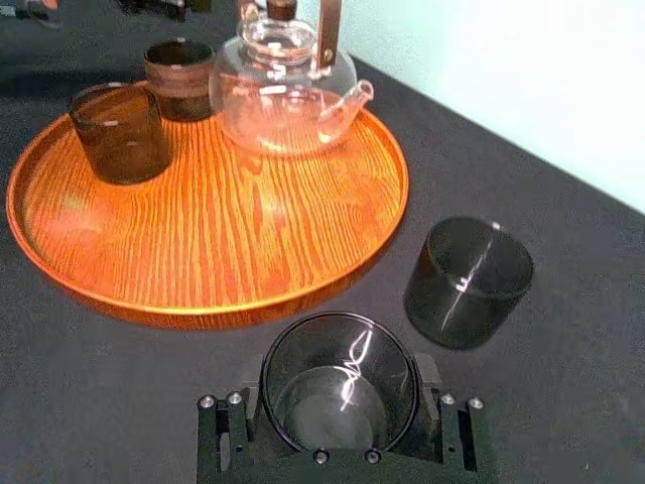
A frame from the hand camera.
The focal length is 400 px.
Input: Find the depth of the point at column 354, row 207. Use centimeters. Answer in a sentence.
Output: Seen from the camera, the point at column 354, row 207 lies at a depth of 33.6 cm.
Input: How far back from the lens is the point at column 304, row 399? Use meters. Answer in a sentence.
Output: The point at column 304, row 399 lies at roughly 0.195 m from the camera.
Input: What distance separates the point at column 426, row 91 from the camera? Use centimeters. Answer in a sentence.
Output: The camera is separated from the point at column 426, row 91 by 50.7 cm.
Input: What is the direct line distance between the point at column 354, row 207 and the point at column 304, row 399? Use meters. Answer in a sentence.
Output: The direct distance between the point at column 354, row 207 and the point at column 304, row 399 works out to 0.181 m.
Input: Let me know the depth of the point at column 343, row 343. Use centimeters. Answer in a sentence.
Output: From the lens, the point at column 343, row 343 is about 19.7 cm away.
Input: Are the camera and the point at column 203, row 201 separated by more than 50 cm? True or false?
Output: false
